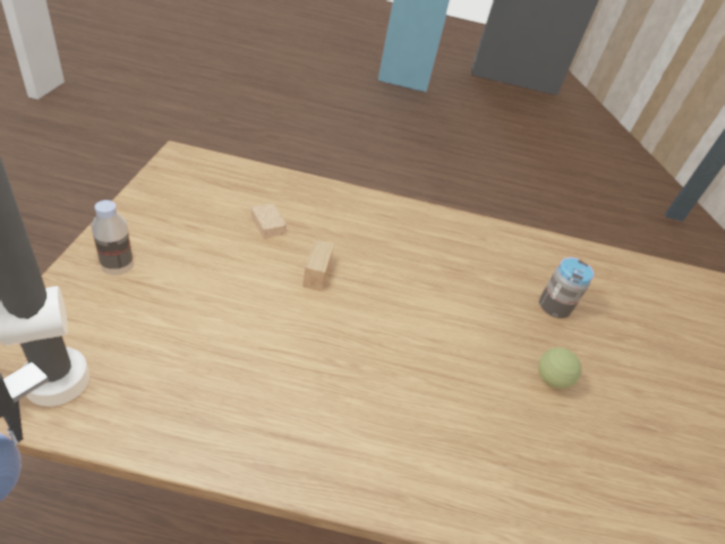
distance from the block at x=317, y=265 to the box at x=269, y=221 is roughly 18 cm
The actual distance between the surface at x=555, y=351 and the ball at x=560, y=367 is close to 3 cm.
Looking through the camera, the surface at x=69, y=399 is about 73 cm away.
